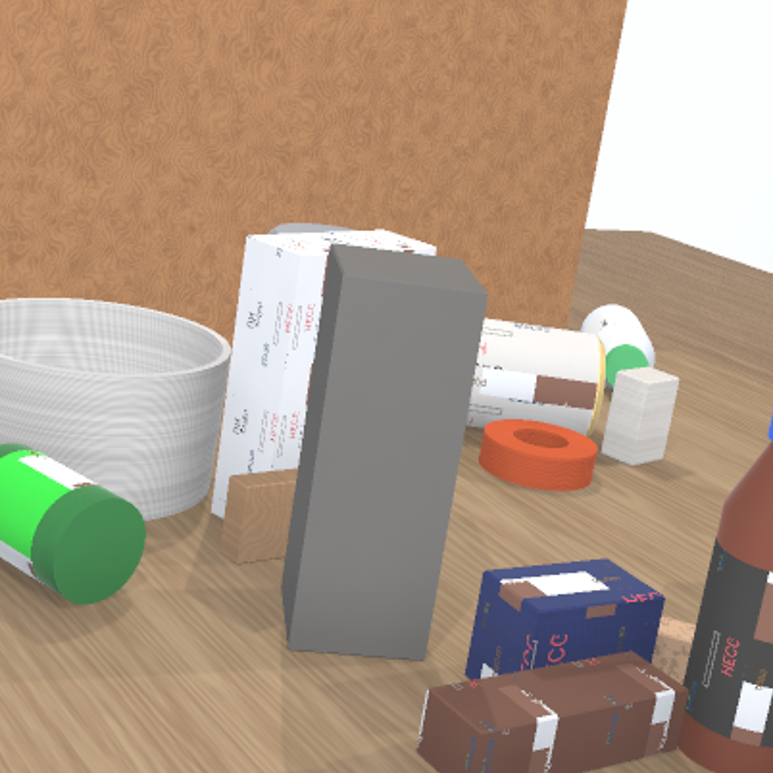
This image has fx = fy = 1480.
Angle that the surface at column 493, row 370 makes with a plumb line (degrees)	19 deg
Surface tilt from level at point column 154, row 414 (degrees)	89 deg
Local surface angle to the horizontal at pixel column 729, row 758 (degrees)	90 deg
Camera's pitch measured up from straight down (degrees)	74 deg
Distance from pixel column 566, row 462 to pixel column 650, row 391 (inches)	3 inches
